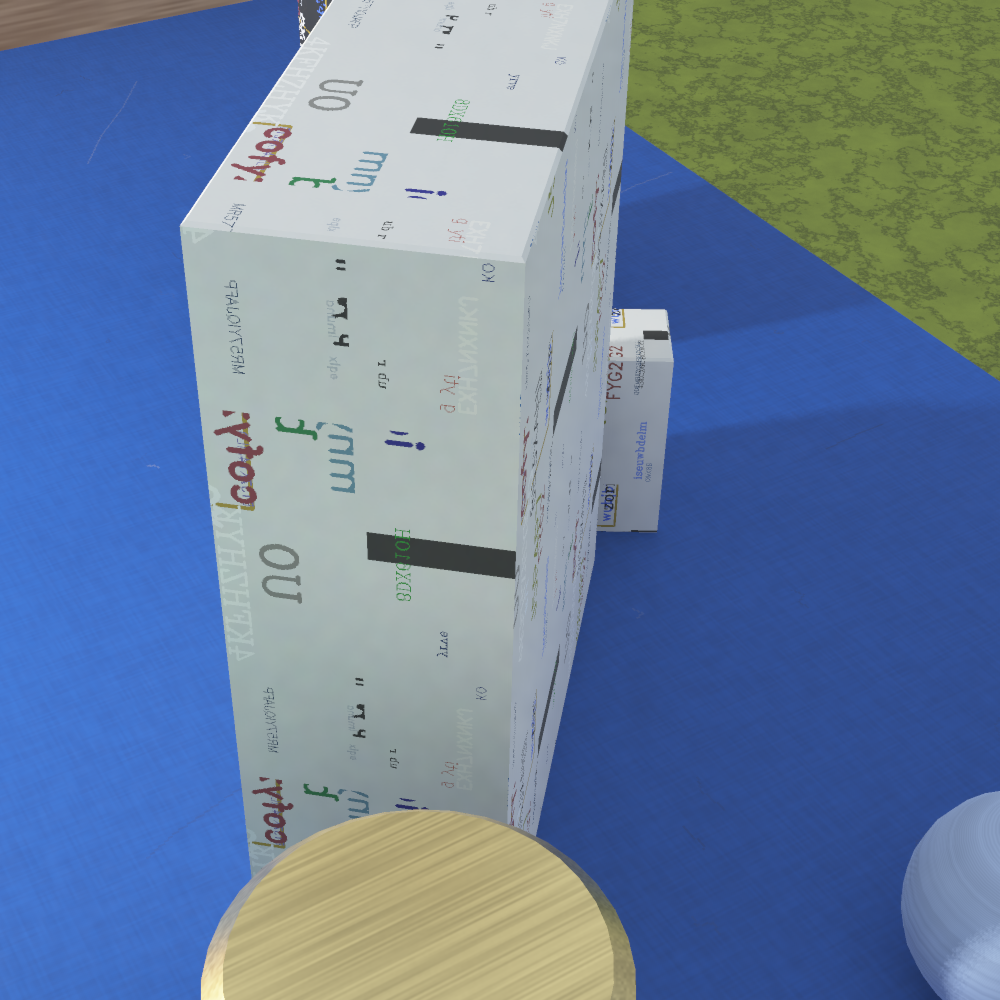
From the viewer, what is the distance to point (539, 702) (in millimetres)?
411

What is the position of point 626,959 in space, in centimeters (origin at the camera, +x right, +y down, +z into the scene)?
(2.2, 7.9, 29.0)

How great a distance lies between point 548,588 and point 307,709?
0.068 meters

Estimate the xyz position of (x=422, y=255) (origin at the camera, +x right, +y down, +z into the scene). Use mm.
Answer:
(-13, -41, 287)

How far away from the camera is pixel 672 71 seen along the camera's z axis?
2.555 meters

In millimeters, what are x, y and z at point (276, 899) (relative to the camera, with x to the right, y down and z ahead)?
(-39, 70, 296)

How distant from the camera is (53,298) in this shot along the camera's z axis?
0.659 m

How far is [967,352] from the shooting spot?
195.7 cm

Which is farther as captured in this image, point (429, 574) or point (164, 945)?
point (164, 945)

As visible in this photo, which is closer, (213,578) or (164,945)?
(164,945)

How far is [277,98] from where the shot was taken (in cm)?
33.1

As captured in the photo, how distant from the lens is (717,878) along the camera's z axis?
44.0 cm

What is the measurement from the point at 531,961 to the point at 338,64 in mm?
180

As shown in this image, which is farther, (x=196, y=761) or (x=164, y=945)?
(x=196, y=761)

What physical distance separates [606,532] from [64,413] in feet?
0.652

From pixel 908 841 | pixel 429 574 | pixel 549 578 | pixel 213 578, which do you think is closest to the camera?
pixel 429 574

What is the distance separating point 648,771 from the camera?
1.541ft

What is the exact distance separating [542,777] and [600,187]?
0.508 ft

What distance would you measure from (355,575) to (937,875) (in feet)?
0.512

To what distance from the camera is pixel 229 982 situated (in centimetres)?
28.2

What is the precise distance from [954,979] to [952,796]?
88 millimetres

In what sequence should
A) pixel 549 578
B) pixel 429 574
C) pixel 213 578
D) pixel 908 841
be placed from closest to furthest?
1. pixel 429 574
2. pixel 549 578
3. pixel 908 841
4. pixel 213 578

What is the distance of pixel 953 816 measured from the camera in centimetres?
39.8
